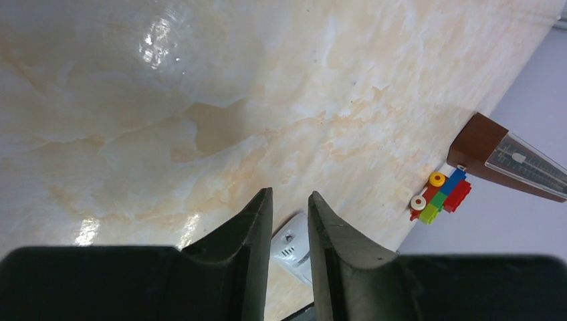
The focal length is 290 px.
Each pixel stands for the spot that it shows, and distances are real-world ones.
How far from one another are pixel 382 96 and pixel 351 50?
0.251 ft

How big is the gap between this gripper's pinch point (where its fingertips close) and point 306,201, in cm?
10.1

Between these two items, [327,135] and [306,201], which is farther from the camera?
[306,201]

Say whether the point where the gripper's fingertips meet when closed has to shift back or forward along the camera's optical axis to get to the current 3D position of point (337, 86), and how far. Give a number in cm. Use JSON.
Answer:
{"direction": "forward", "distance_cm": 4.0}

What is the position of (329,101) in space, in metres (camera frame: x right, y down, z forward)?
(0.028, -0.039, 0.193)

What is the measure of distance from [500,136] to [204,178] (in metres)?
0.59

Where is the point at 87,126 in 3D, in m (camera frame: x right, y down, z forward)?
(-0.069, -0.012, 0.098)

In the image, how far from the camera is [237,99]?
137 millimetres

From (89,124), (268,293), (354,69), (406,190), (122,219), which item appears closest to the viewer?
(89,124)

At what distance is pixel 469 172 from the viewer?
59.9 centimetres

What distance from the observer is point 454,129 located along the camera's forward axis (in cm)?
50.6

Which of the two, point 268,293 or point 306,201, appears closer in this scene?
point 306,201

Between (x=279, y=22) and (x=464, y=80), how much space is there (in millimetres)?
362

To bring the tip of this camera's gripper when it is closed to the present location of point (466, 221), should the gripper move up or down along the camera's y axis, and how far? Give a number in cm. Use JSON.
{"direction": "down", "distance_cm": 14.7}

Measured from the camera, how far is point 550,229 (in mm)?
685

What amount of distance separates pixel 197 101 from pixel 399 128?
0.25 m

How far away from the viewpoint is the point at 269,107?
15.5 centimetres

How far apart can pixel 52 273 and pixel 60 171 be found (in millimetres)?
86

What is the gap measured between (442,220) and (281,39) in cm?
84.9

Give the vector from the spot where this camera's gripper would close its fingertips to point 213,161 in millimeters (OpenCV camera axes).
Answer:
(-38, -19, -1)

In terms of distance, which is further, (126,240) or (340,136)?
(340,136)

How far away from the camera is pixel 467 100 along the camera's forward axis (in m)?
0.47

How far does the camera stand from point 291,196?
0.735ft

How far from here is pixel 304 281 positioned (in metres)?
0.31

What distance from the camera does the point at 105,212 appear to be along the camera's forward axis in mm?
120

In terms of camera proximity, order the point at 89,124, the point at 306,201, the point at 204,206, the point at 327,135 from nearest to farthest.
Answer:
the point at 89,124 → the point at 204,206 → the point at 327,135 → the point at 306,201

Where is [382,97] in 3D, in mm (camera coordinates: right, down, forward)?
(79, -53, 243)
